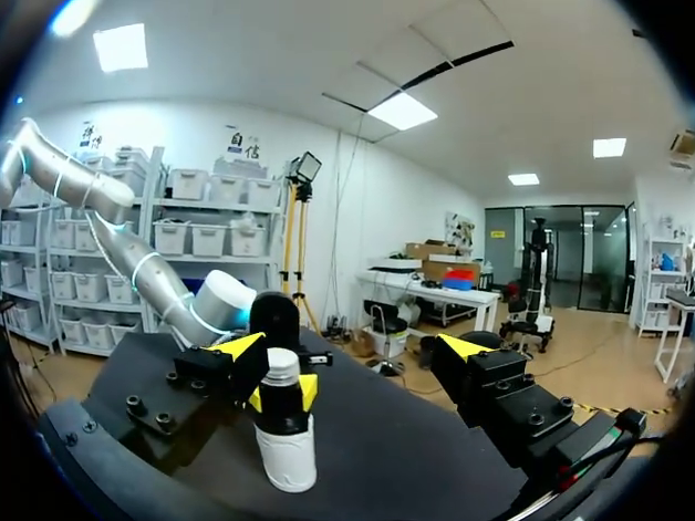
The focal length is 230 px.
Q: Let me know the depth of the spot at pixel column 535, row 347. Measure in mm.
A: approximately 1835 mm
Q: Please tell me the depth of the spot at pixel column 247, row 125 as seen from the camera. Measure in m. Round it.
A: approximately 1.94 m
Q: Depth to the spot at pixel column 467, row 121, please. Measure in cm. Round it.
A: approximately 190 cm
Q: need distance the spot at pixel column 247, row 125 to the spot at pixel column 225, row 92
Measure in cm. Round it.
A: approximately 46 cm
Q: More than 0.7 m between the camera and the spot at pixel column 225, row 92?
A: yep
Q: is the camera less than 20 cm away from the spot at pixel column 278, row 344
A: nope
